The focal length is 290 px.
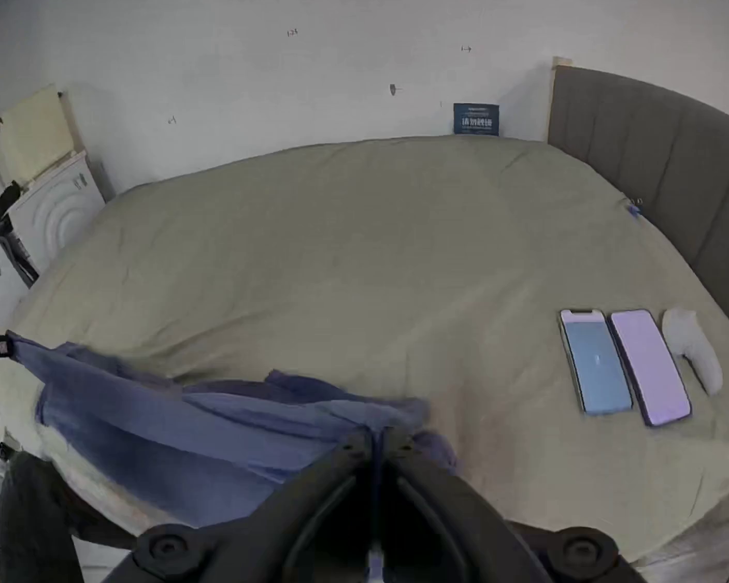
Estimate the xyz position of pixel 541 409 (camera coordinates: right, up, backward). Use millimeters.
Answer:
(174, -116, -240)

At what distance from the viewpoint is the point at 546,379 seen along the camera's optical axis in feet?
0.857

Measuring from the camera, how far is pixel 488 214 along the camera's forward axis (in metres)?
0.488

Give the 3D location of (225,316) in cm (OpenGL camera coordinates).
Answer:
(-20.0, -3.4, -39.5)

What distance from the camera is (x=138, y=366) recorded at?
0.342 m

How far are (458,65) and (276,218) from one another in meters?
0.859

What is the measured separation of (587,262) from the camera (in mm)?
361

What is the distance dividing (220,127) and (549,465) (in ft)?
4.689

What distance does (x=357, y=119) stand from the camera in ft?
3.288

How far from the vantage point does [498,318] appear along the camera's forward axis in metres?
0.327

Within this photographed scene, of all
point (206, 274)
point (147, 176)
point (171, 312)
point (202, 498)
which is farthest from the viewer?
point (147, 176)

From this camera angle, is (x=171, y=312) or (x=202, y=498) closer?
(x=202, y=498)

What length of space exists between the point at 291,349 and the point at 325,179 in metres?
0.515

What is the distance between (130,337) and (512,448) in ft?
1.809

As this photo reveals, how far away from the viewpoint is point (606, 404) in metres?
0.221

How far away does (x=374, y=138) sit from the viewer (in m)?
1.048

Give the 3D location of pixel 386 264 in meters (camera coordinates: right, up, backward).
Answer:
(0.031, 0.039, -0.426)

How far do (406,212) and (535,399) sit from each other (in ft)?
1.277

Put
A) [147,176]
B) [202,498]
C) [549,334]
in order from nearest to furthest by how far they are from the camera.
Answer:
[202,498]
[549,334]
[147,176]

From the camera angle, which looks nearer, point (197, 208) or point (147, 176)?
point (197, 208)

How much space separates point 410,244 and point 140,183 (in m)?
1.568

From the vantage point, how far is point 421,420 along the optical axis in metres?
0.252

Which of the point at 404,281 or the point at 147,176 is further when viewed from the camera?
the point at 147,176
